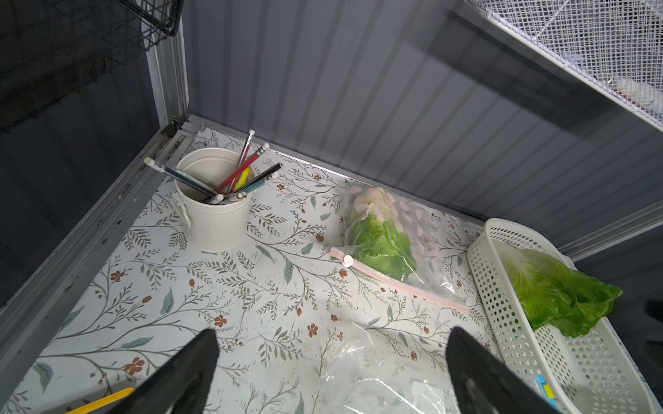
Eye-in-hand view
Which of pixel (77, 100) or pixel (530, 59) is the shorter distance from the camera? Pixel (77, 100).
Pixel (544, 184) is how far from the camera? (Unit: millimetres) 601mm.
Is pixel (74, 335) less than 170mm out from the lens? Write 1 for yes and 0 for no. 0
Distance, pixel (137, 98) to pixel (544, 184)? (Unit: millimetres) 910mm.
